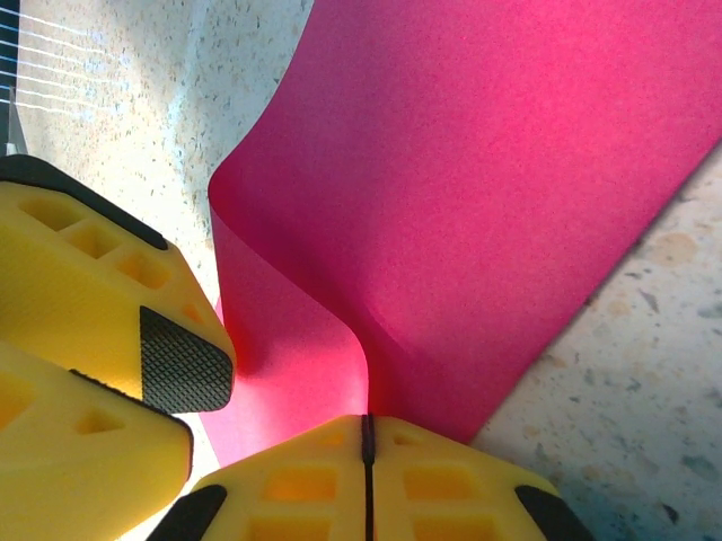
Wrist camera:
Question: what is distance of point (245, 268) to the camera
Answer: 12.4 centimetres

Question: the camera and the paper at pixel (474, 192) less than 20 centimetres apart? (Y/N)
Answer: Y

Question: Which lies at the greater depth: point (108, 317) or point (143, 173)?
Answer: point (143, 173)

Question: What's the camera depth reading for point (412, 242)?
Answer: 8.8 centimetres

